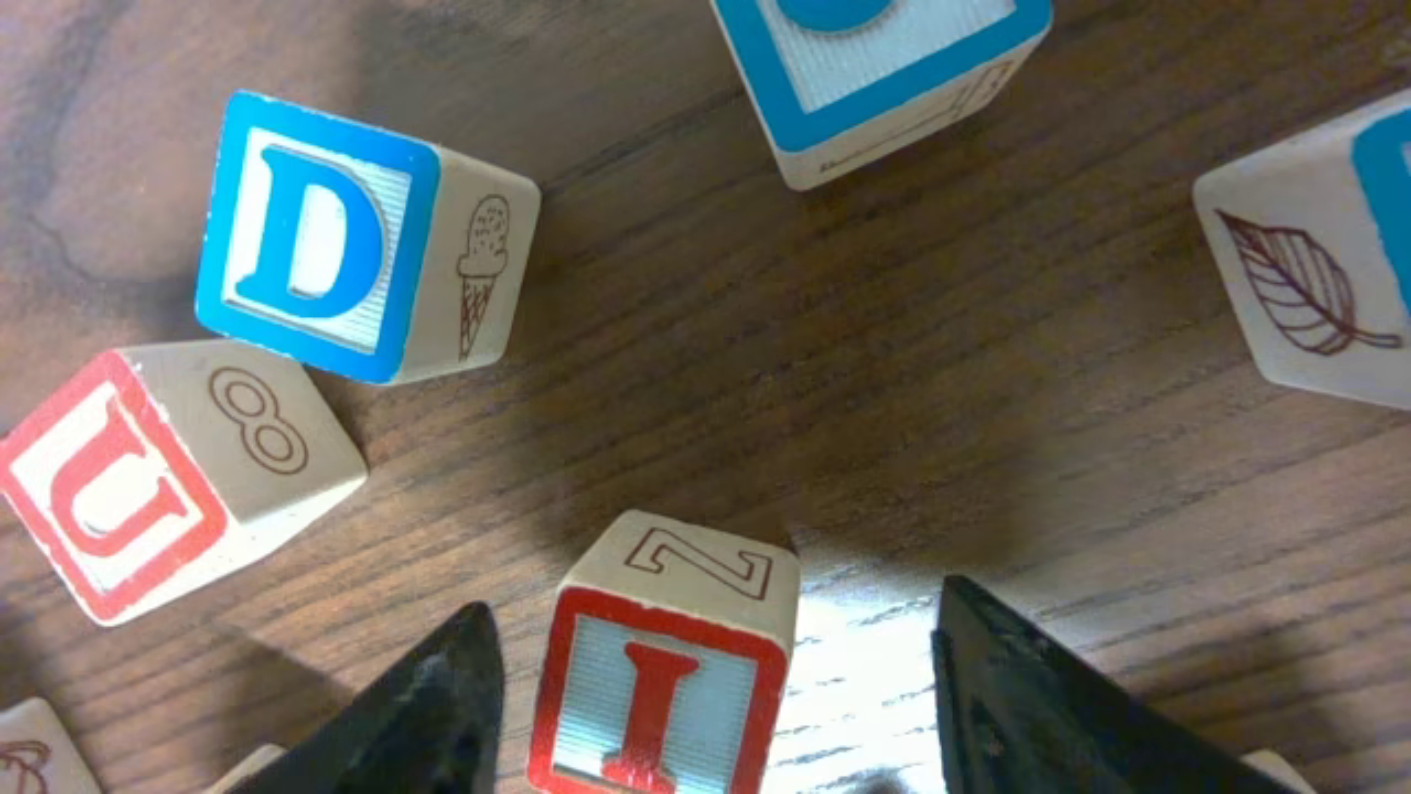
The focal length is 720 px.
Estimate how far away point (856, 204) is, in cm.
10.4
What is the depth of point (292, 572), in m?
0.130
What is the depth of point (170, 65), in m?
0.122
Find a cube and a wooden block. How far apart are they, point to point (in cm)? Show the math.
Cube: at (869, 69), depth: about 7.3 cm
Wooden block: at (669, 653), depth: about 8.6 cm
Gap in the image plane: about 6.8 cm
Depth gap = 8.6 - 7.3 = 1.3 cm
Total distance = sqrt(gap in the image plane^2 + depth gap^2) = sqrt(6.8^2 + 1.3^2) = 6.9 cm
